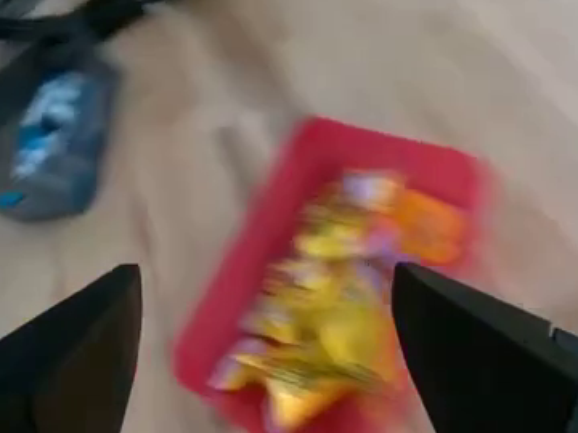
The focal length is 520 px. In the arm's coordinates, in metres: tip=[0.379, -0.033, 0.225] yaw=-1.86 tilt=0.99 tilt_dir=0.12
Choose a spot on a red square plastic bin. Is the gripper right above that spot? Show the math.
Red square plastic bin: pixel (331, 146)
Spot straight below the gripper: (469, 409)
Error right in the picture ≈ -0.043 m
Error up in the picture ≈ 0.159 m
Picture right, in the arm's axes = (cos(yaw), sin(yaw)) = (cos(-1.86), sin(-1.86)) = (-0.285, -0.958)
Picture up, in the arm's axes = (-sin(yaw), cos(yaw)) = (0.958, -0.285)
Move = error right · picture right + error up · picture up = -0.043 · (-0.285, -0.958) + 0.159 · (0.958, -0.285) = (0.165, -0.004) m
Target = tip + move = (0.379, -0.033) + (0.165, -0.004) = (0.544, -0.037) m
Distance to move = √(0.165² + (-0.004)²) = 0.165 m
Lined up (within 0.02 m)? 0.165 ≥ 0.02, so no
